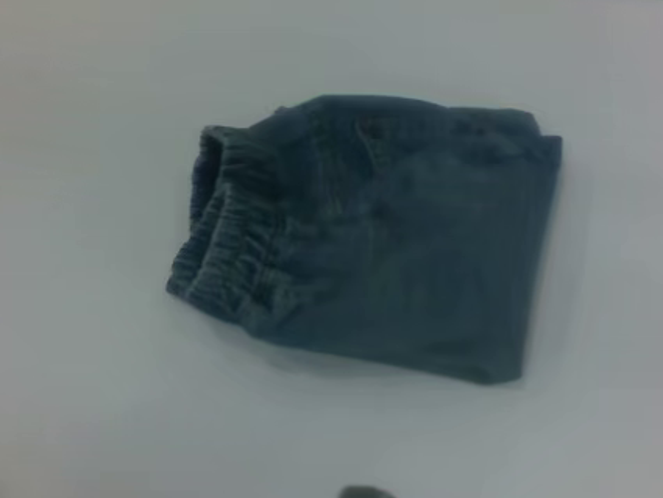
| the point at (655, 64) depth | 718 millimetres |
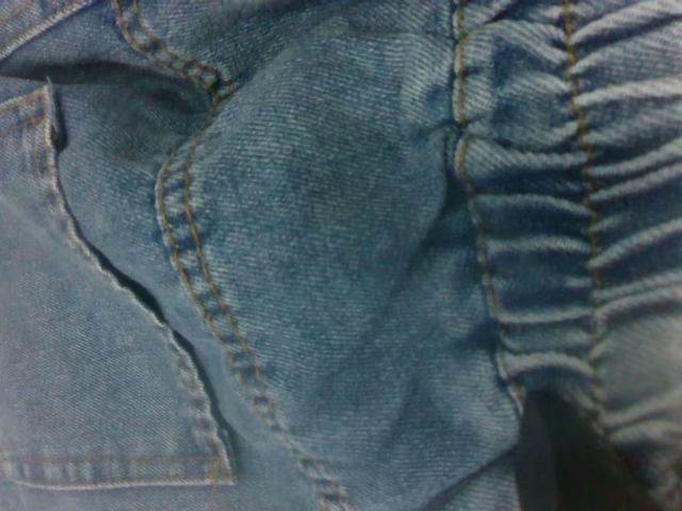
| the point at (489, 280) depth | 118 millimetres |
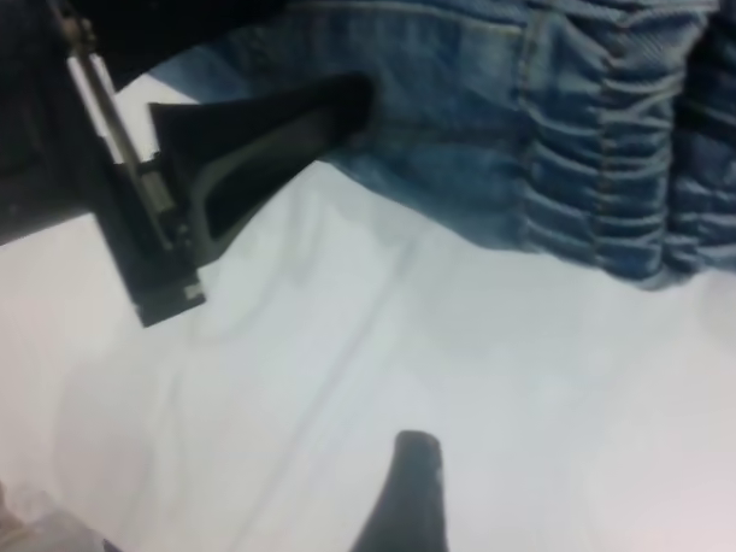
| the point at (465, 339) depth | 283 millimetres |
